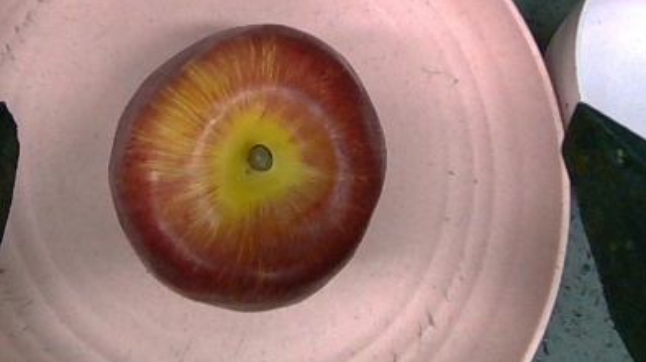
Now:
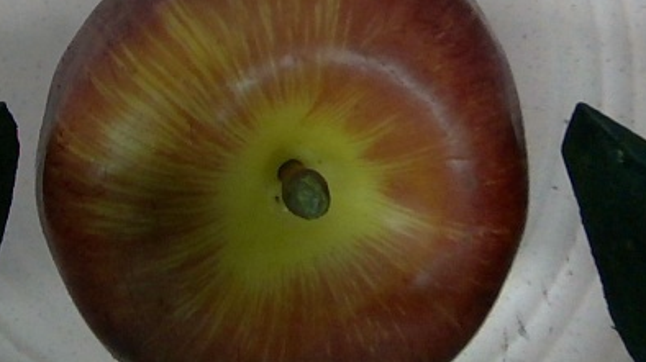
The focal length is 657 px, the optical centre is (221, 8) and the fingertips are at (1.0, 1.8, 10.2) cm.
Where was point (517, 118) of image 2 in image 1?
[373, 124]
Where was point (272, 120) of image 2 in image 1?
[242, 120]
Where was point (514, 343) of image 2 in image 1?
[425, 330]
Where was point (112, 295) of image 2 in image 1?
[160, 215]
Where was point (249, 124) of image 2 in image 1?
[231, 122]
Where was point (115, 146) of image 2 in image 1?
[163, 133]
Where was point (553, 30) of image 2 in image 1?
[437, 110]
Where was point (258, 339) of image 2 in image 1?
[238, 237]
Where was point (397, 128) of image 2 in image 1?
[304, 123]
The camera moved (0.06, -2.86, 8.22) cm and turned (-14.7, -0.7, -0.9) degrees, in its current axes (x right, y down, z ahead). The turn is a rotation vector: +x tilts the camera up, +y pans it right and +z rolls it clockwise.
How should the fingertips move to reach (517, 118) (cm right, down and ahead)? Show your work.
In image 1: (373, 124)
Lens distortion: small
With the camera's turn undone = (373, 124) rotated by (14.7, 0.7, 0.9) degrees = (379, -43)
Disparity in y = -43 - 118 = -161 px
Pixels from centre = -43 - 8 = -51 px
Depth = (focal length × move down - pixels from centre × move ahead) / disparity = (657 × (-2.86) - (-51) × 8.22) / (-161) = (-1879.02 - (-419.22)) / (-161) = -1459.8 / (-161) = 9.1 cm
Right of the camera = (x - centre x) × depth / focal length = (517 - 221) × 9.1 / 657 = 4.1 cm
Down from the camera = (y - centre y) × depth / focal length = (118 - 8) × 9.1 / 657 = 1.5 cm
Offset = (right, down, depth) - fingertips = (4.1, 1.5, 9.1) - (1.0, 1.8, 10.2) = (3.1, -0.3, -1.1) cm
If I closed now, would that point be between the fingertips? maybe
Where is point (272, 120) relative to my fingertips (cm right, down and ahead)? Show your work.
In image 1: (242, 120)
Lens distortion: small
With the camera's turn undone = (242, 120) rotated by (14.7, 0.7, 0.9) degrees = (249, -49)
Disparity in y = -49 - 120 = -169 px
Pixels from centre = -49 - 8 = -57 px
Depth = (focal length × move down - pixels from centre × move ahead) / disparity = (657 × (-2.86) - (-57) × 8.22) / (-169) = (-1879.02 - (-468.54)) / (-169) = -1410.48 / (-169) = 8.3 cm
Right of the camera = (x - centre x) × depth / focal length = (272 - 221) × 8.3 / 657 = 0.6 cm
Down from the camera = (y - centre y) × depth / focal length = (120 - 8) × 8.3 / 657 = 1.4 cm
Offset = (right, down, depth) - fingertips = (0.6, 1.4, 8.3) - (1.0, 1.8, 10.2) = (-0.4, -0.4, -1.9) cm
If I closed now, would that point be between the fingertips? maybe
